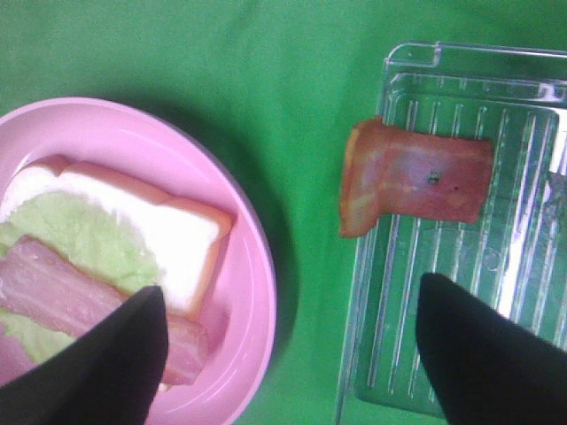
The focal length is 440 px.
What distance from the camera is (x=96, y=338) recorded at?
0.09 metres

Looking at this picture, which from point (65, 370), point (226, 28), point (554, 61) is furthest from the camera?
point (226, 28)

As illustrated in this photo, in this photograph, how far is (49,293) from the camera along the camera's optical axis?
0.25 m

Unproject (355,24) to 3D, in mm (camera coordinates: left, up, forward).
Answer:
(-38, 89, 230)

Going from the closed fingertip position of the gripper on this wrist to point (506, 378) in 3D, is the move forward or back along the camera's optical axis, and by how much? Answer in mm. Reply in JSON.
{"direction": "back", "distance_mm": 43}

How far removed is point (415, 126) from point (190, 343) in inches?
6.63

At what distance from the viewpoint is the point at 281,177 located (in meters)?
0.25

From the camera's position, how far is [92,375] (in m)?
0.08

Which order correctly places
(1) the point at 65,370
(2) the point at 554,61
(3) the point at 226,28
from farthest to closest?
1. (3) the point at 226,28
2. (2) the point at 554,61
3. (1) the point at 65,370

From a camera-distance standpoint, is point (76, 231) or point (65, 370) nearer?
point (65, 370)

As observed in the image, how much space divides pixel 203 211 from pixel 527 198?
16.7 centimetres

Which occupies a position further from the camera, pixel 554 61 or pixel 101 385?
pixel 554 61

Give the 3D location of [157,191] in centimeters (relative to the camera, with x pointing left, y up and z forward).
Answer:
(7.1, 0.2, 25.1)

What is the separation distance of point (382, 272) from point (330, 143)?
0.248 feet

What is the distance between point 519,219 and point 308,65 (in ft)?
0.44

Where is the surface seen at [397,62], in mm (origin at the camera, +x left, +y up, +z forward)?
(-49, 57, 190)

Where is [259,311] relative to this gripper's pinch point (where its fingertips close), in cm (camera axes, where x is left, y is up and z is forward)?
(1.3, -3.2, 12.2)

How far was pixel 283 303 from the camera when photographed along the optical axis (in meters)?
0.26

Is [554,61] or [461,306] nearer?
[461,306]

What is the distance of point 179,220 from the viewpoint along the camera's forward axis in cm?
23.6

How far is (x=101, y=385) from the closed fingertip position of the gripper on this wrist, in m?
0.05

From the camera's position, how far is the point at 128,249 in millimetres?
241

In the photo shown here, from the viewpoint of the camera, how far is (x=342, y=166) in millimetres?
240

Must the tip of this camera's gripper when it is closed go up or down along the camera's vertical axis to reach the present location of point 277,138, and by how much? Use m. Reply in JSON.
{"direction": "up", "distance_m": 0.063}

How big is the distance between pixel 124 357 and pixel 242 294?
16.3 centimetres

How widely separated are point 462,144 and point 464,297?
0.14 metres

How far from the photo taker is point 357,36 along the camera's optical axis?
0.756 ft
